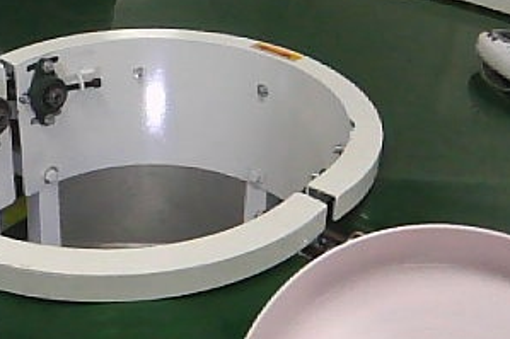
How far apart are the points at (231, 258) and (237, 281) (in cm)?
2.8
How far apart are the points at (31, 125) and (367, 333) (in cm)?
95.9
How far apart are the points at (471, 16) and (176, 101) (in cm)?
60.3
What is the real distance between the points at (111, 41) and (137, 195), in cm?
117.0
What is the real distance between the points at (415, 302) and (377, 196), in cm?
62.2
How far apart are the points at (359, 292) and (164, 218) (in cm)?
197.8
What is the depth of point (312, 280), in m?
0.361
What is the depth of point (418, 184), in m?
0.998
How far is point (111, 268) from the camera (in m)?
0.789
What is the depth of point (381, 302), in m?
0.365
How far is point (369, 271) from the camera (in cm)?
36.8
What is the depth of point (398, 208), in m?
0.948
